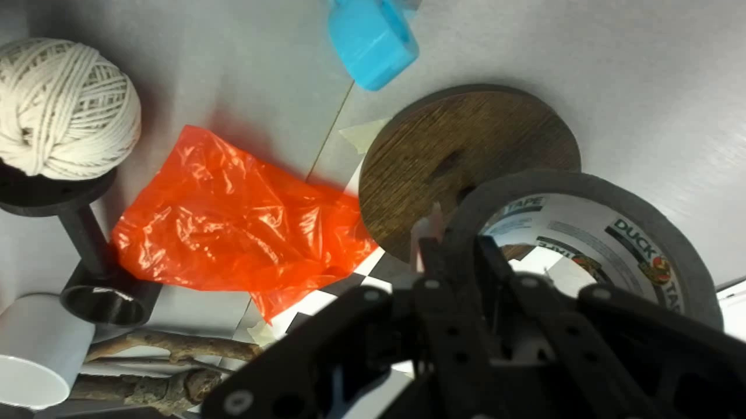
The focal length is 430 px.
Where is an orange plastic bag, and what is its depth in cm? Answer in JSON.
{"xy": [245, 221], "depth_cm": 33.2}
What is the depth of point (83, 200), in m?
0.27
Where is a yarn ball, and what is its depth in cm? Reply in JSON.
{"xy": [67, 110], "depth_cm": 21.9}
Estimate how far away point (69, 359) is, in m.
0.39
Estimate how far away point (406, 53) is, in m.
0.15
